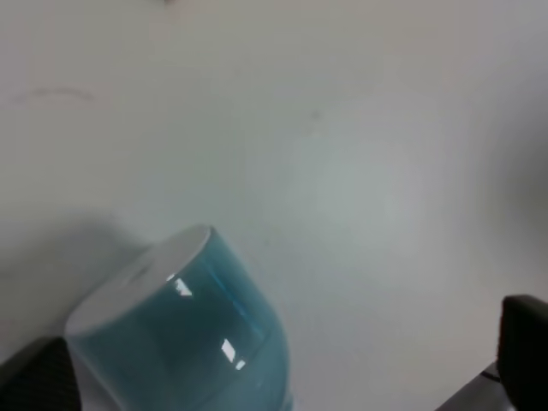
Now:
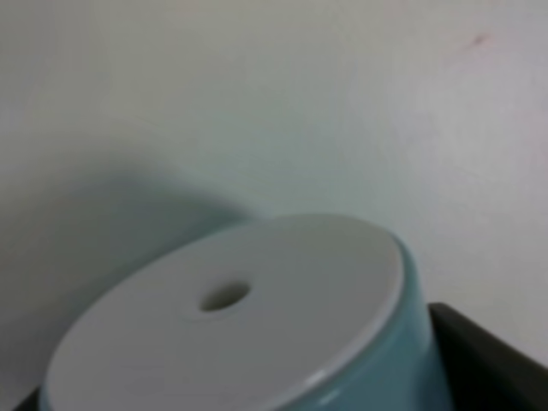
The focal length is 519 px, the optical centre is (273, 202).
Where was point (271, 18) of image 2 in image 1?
[197, 112]
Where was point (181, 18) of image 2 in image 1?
[143, 114]
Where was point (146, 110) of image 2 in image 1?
[124, 169]
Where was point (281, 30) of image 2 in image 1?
[203, 119]
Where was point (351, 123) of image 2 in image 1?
[251, 172]
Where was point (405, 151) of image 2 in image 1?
[285, 188]
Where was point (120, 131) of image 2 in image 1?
[108, 183]
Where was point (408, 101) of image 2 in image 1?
[284, 157]
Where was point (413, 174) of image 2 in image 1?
[292, 202]
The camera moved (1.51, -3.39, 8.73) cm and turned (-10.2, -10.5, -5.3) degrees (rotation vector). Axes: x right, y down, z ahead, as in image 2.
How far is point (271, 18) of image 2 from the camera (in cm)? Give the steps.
In image 1: (197, 112)
Lens distortion: small
Corrected for the turn = (197, 112) rotated by (10.2, 10.5, 5.3) degrees = (305, 11)
Disparity in x = 305 - 271 = 34 px
Pixels from centre = 305 - 273 = 32 px
Depth = (focal length * move right - pixels from centre * move ahead) / disparity = (519 * 1.51 - 32 * 8.73) / 34 = (783.69 - 279.36) / 34 = 504.33 / 34 = 14.8 cm
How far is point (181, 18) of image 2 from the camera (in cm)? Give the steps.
In image 1: (143, 114)
Lens distortion: small
Corrected for the turn = (143, 114) rotated by (10.2, 10.5, 5.3) degrees = (250, 11)
Disparity in x = 250 - 181 = 69 px
Pixels from centre = 250 - 273 = -23 px
Depth = (focal length * move right - pixels from centre * move ahead) / disparity = (519 * 1.51 - (-23) * 8.73) / 69 = (783.69 - (-200.79)) / 69 = 984.48 / 69 = 14.3 cm
